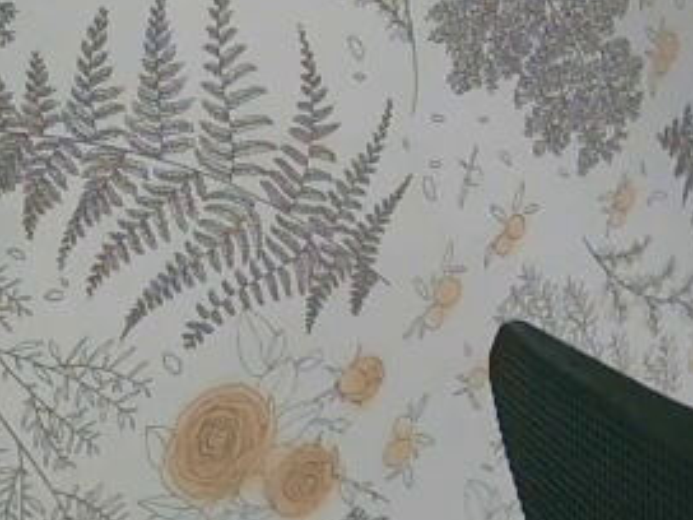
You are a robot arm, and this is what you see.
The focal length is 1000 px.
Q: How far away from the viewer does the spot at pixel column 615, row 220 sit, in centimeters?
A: 40.8 cm.
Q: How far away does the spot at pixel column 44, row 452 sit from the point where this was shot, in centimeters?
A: That's 27.3 cm.
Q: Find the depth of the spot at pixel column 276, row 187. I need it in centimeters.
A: That's 29.7 cm.
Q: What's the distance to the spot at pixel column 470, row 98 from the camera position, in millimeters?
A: 337 mm or so.
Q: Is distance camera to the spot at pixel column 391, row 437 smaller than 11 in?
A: no
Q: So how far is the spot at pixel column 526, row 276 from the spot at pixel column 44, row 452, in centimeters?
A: approx 19.2 cm
